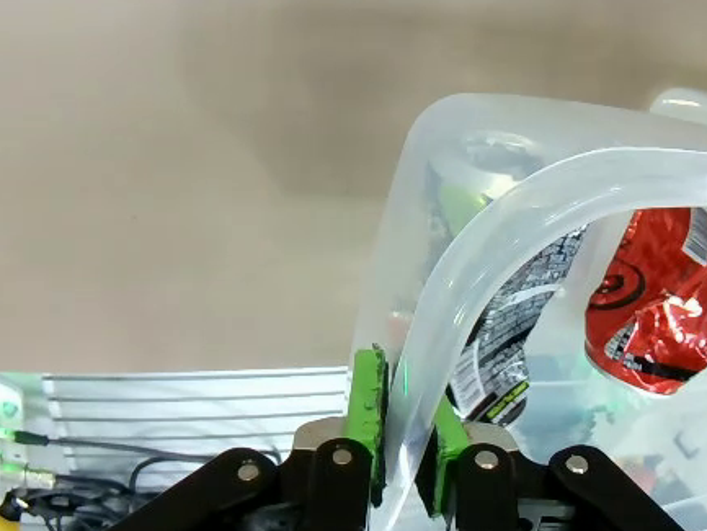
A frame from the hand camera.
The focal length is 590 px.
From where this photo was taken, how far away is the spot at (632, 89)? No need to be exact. Around 13 in.
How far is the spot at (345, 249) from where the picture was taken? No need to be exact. Around 14 in.
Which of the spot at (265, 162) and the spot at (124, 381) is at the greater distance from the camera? The spot at (124, 381).
